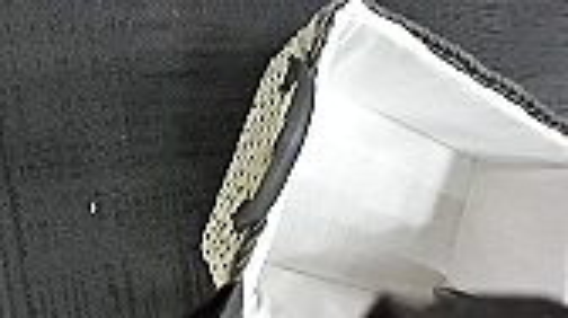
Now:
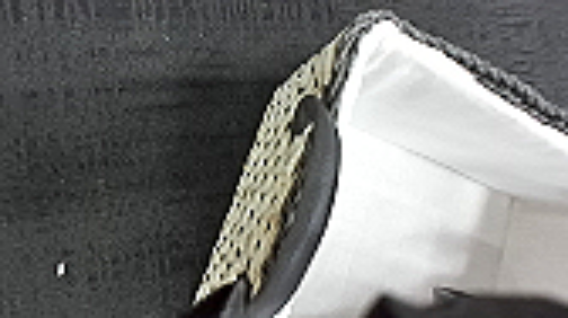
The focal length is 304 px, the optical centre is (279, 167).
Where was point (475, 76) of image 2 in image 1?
[427, 45]
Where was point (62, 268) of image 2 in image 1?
[94, 206]
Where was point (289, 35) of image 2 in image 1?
[282, 12]
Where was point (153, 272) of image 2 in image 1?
[168, 212]
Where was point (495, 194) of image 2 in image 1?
[460, 155]
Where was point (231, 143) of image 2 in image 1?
[232, 106]
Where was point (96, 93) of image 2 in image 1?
[117, 60]
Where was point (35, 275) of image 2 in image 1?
[72, 211]
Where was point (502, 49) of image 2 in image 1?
[472, 28]
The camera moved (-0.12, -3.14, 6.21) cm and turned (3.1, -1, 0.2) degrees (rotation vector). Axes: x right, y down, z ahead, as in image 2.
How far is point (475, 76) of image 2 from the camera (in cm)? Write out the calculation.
Same point in image 1: (427, 45)
Lens distortion: small
With the camera's turn undone = (427, 45) rotated by (-3.1, 1, -0.2) degrees = (430, 62)
Shift in x = 430 - 475 = -45 px
Pixels from centre = 430 - 279 = 151 px
Depth = (focal length * move right - pixels from centre * move ahead) / shift = (304 * (-0.12) - 151 * 6.21) / (-45) = (-36.48 - 937.71) / (-45) = -974.19 / (-45) = 21.6 cm
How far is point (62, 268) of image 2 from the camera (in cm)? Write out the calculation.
Same point in image 1: (94, 206)
Lens distortion: small
With the camera's turn undone = (94, 206) rotated by (-3.1, 1, -0.2) degrees = (100, 223)
Shift in y = 223 - 268 = -45 px
Pixels from centre = 223 - 167 = 56 px
Depth = (focal length * move down - pixels from centre * move ahead) / shift = (304 * (-3.14) - 56 * 6.21) / (-45) = (-954.56 - 347.76) / (-45) = -1302.32 / (-45) = 28.9 cm
